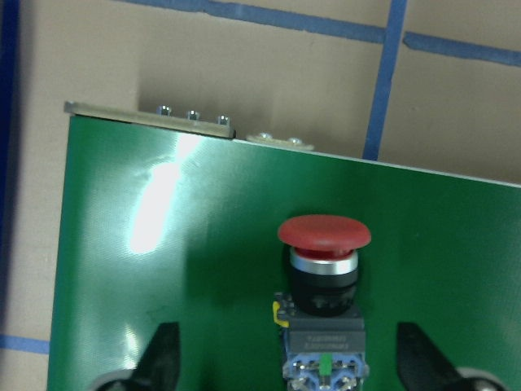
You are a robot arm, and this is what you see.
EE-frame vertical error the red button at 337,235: 3.9 cm up
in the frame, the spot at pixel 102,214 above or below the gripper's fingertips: above
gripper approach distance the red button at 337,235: 1.3 cm
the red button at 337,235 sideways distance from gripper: 2.1 cm to the right
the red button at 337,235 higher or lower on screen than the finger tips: higher
